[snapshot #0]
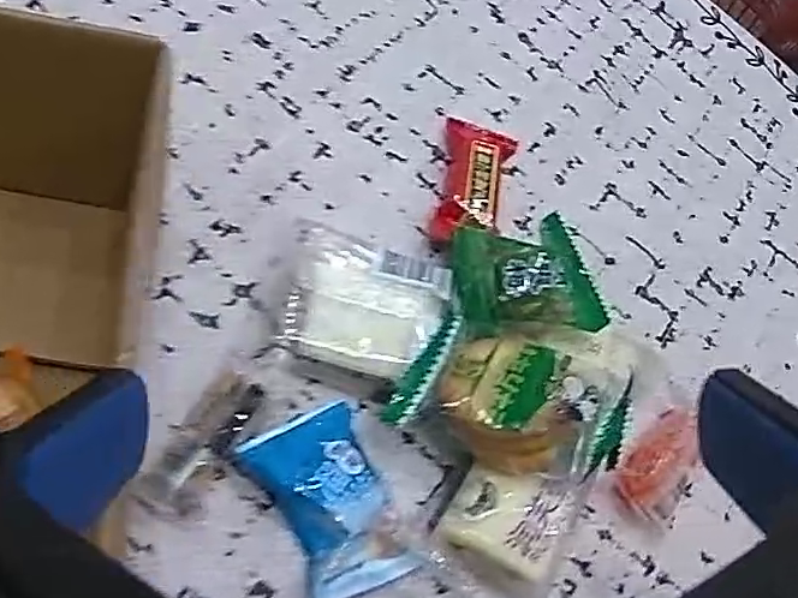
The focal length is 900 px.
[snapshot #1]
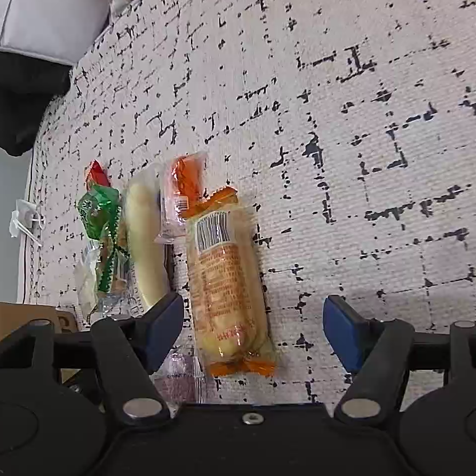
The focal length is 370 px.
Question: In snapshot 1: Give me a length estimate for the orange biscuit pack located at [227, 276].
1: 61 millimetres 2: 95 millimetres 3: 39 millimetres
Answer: 2

